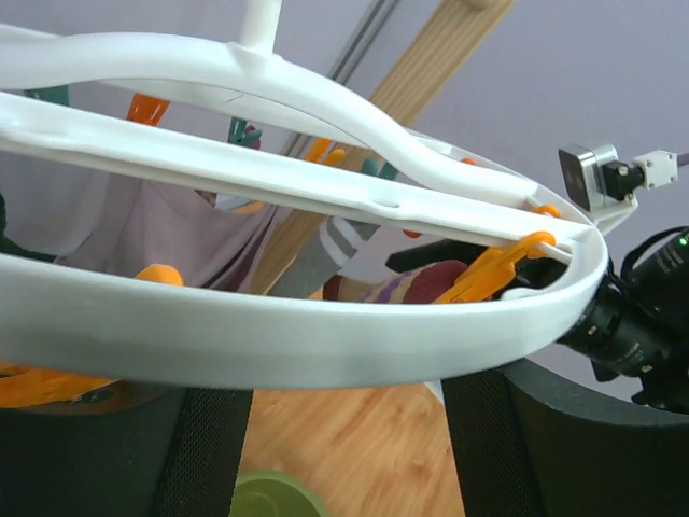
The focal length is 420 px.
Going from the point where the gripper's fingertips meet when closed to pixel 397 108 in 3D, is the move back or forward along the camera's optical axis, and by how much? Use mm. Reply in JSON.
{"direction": "forward", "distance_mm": 259}

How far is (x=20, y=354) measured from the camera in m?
0.073

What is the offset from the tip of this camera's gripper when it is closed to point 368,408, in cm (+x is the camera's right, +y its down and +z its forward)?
(3.0, 23.5, 57.9)

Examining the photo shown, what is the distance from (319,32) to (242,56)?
548 mm

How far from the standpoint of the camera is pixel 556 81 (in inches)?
24.18

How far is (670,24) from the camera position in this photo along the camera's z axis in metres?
0.531

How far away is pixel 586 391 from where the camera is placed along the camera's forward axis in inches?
2.92

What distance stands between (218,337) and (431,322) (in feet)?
0.132

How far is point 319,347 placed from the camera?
0.253 ft

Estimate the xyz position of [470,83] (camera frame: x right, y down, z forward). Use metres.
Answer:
(0.192, -0.288, 0.675)

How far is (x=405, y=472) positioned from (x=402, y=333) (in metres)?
0.702

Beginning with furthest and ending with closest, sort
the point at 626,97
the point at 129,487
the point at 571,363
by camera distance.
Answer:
the point at 571,363, the point at 626,97, the point at 129,487

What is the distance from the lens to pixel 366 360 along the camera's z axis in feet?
0.267

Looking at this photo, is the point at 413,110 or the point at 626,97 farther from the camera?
the point at 626,97

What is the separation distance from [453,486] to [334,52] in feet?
2.577

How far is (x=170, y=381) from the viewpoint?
73 mm

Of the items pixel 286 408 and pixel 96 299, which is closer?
pixel 96 299

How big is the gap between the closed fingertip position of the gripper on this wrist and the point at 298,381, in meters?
0.071

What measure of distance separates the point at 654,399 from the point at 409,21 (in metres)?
0.644

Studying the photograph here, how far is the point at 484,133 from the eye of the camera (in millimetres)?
691

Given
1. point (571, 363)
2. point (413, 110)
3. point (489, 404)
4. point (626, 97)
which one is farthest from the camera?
point (571, 363)

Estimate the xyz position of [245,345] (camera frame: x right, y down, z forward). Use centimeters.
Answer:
(-1.8, 1.4, 7.1)

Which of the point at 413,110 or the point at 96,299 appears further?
the point at 413,110

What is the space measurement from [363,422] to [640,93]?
2.104 feet

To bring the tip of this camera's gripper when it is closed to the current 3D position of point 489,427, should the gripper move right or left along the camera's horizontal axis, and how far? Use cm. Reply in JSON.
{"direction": "right", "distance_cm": 3.1}

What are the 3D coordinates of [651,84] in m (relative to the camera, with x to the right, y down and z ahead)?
(0.404, -0.238, 0.559)

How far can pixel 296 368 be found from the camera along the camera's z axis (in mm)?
77
